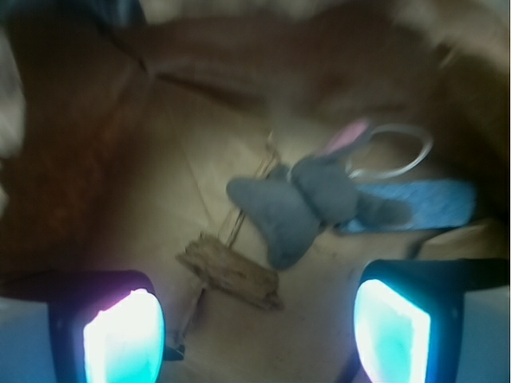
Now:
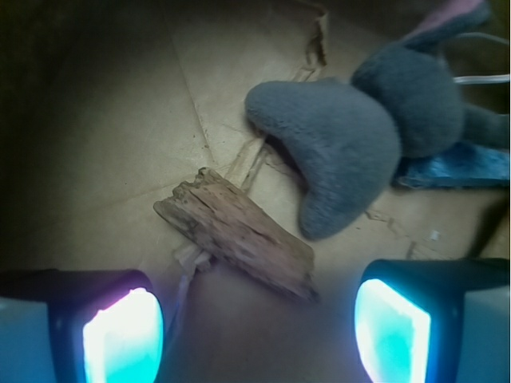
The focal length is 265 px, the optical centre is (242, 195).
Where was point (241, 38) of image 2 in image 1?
[224, 137]
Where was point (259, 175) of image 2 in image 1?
[241, 229]
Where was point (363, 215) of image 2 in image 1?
[313, 252]
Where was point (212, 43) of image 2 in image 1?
[205, 142]
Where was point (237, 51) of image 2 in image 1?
[222, 146]
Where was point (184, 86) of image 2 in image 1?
[190, 174]
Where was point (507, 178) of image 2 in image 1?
[414, 224]
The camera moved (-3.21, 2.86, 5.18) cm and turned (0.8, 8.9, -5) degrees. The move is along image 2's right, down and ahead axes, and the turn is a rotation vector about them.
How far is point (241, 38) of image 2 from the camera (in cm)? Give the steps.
In image 1: (224, 137)
Lens distortion: small
Without the rotation = (224, 137) rotated by (-0.8, -8.9, 5) degrees = (187, 136)
Shift in y = 136 - 38 = 98 px
Pixels from centre = 136 - 195 = -59 px
Depth = (focal length × move down - pixels from centre × move ahead) / shift = (265 × 2.86 - (-59) × 5.18) / 98 = (757.9 - (-305.62)) / 98 = 1063.52 / 98 = 10.9 cm
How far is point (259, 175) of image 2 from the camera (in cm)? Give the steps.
In image 1: (241, 229)
Lens distortion: small
Without the rotation = (241, 229) rotated by (-0.8, -8.9, 5) degrees = (196, 231)
Shift in x = 196 - 259 = -63 px
Pixels from centre = 196 - 242 = -46 px
Depth = (focal length × move right - pixels from centre × move ahead) / shift = (265 × (-3.21) - (-46) × 5.18) / (-63) = (-850.65 - (-238.28)) / (-63) = -612.37 / (-63) = 9.7 cm
